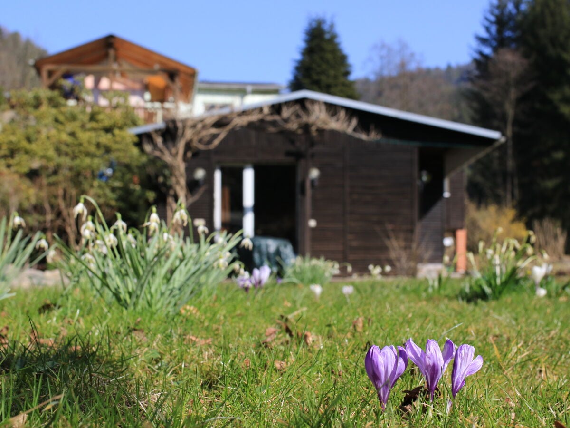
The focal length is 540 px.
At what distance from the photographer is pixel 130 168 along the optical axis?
1175 centimetres

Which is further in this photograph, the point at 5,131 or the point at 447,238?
the point at 447,238

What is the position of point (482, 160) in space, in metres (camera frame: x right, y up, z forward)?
(11.54, 3.10, 31.45)

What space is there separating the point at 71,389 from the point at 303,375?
77 cm

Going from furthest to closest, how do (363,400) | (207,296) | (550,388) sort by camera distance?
1. (207,296)
2. (550,388)
3. (363,400)

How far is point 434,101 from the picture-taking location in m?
33.9

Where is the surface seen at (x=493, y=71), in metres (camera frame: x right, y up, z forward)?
(11.44, 7.80, 29.48)

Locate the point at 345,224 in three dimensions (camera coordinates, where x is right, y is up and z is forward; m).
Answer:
(1.35, -0.23, 11.98)

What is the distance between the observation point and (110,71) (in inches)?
659

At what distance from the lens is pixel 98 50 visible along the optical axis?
1928 cm

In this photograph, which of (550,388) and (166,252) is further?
(166,252)

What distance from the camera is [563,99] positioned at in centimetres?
2852

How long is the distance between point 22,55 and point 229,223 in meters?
37.6

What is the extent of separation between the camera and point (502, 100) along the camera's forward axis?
2978 centimetres

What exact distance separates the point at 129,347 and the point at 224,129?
30.1 feet

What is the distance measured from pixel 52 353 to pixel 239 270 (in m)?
2.11

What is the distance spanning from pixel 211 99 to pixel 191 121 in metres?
16.7

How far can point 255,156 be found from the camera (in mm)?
11812

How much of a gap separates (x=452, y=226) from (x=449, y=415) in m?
15.4

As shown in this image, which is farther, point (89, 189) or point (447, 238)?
point (447, 238)

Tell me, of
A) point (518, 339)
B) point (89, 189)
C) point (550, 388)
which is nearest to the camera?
point (550, 388)

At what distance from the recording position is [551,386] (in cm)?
186

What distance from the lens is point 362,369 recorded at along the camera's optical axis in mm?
1913
